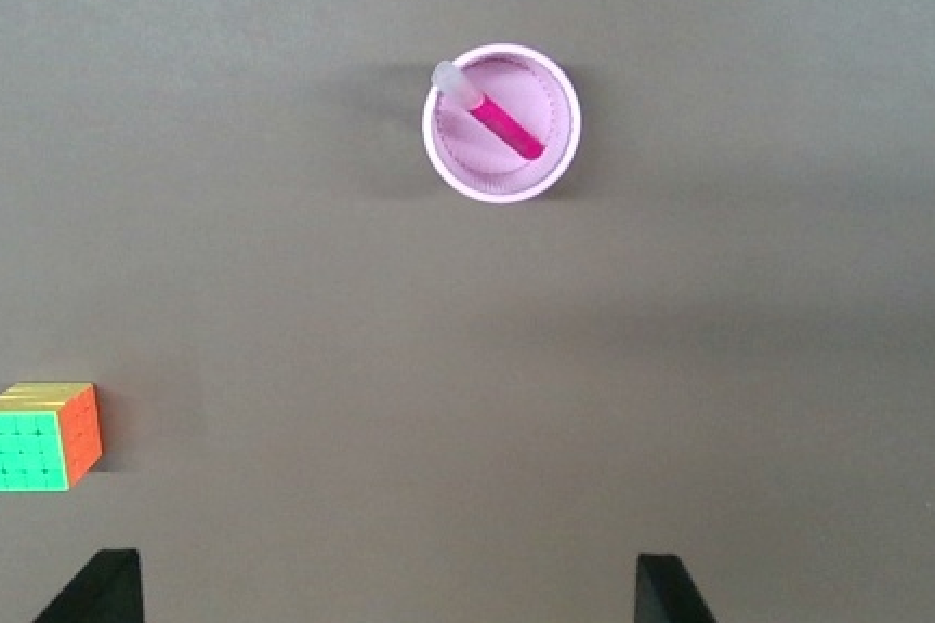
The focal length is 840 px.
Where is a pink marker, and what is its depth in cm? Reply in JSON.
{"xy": [462, 94], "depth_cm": 46.8}
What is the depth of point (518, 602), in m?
0.656
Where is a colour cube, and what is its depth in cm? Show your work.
Location: (37, 431)
Edge pixels: (37, 383), (37, 489)
Span in pixels = 489 - 383 = 106 px
Actual span ≈ 7.7 cm
Depth = focal length · actual span / span in pixels = 840 · 7.7 / 106 = 61.0 cm
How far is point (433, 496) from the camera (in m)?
0.635
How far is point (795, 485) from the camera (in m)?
0.626
